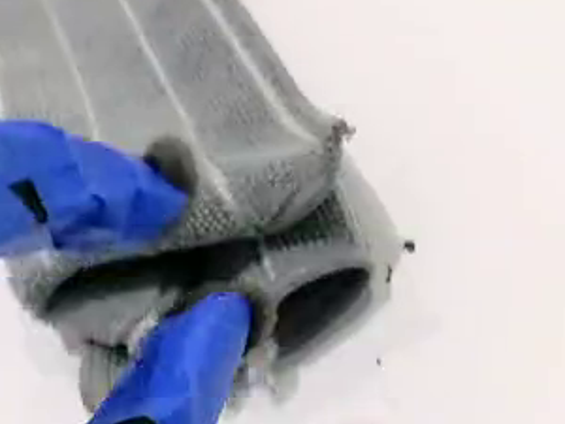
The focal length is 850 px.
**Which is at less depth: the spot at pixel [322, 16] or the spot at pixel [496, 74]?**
The spot at pixel [496, 74].

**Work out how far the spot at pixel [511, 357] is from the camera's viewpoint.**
17.9 cm.

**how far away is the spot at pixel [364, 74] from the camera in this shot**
22.0 cm.

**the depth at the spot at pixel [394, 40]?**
21.8 cm.

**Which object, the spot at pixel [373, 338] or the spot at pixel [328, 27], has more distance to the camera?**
The spot at pixel [328, 27].

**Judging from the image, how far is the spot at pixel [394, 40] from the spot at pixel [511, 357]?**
8.7 cm.

